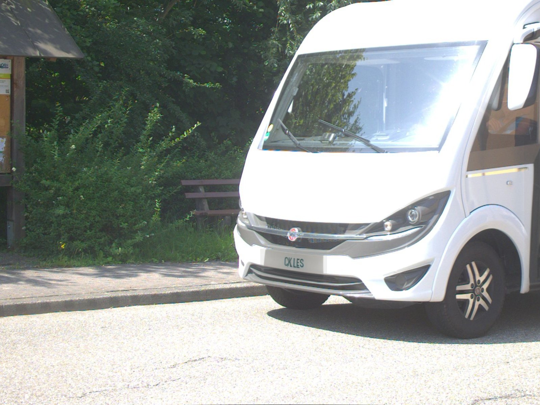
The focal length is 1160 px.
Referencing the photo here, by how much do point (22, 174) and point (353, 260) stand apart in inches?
150

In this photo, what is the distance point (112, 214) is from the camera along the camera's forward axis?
11781 mm

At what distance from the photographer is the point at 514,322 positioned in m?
8.73

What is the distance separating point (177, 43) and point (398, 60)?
7.59 m

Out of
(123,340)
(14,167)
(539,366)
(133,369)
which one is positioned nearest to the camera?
(133,369)

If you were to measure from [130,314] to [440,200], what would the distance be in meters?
2.73

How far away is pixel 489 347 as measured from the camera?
8.36 metres

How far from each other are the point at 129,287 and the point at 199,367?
3.10 meters

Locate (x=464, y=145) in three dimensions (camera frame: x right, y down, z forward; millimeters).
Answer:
(1511, -436, 8983)

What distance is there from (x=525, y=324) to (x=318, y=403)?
294cm

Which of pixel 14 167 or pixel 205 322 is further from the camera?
pixel 14 167

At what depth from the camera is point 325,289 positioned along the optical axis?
10.1 metres

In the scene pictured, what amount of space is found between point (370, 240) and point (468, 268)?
81 cm

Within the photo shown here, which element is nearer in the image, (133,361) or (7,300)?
(133,361)

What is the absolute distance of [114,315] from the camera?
941 centimetres

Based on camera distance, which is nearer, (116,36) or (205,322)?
(205,322)

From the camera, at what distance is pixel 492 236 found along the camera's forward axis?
8.40 m

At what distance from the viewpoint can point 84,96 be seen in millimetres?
16700

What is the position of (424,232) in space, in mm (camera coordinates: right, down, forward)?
(1140, 222, 8532)

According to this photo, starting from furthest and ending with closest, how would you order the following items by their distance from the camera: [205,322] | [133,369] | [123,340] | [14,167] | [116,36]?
[116,36]
[14,167]
[205,322]
[123,340]
[133,369]

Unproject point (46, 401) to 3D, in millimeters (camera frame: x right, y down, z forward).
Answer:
(-1194, 1055, 6176)

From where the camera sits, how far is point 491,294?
8.42m

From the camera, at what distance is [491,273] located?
8.41 m
